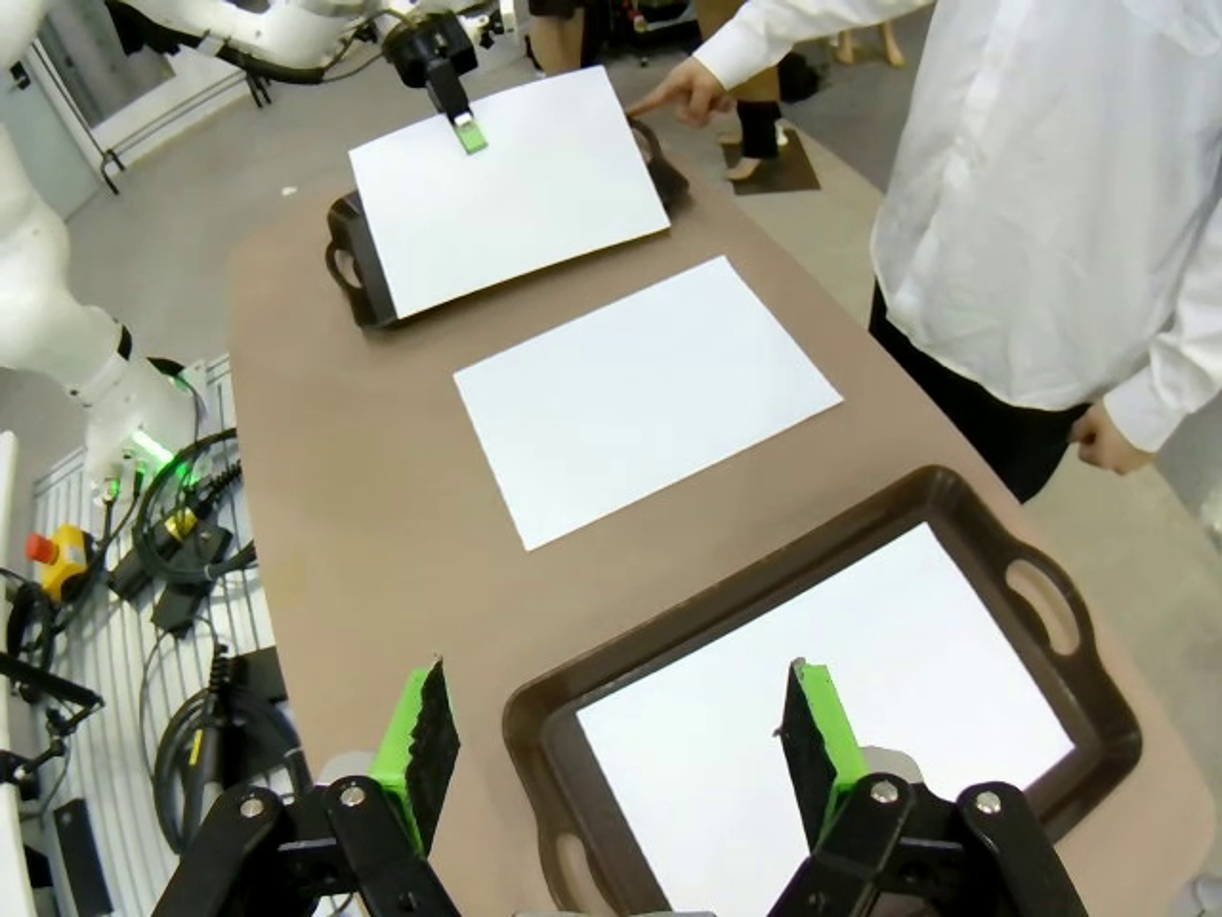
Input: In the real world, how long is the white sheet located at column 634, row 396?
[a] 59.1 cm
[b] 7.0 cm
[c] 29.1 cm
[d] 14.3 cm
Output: c
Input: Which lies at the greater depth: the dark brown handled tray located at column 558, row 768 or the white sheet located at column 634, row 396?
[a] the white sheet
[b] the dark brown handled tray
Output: a
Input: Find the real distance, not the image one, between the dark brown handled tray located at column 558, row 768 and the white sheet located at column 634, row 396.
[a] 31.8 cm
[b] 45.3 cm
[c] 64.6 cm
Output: a
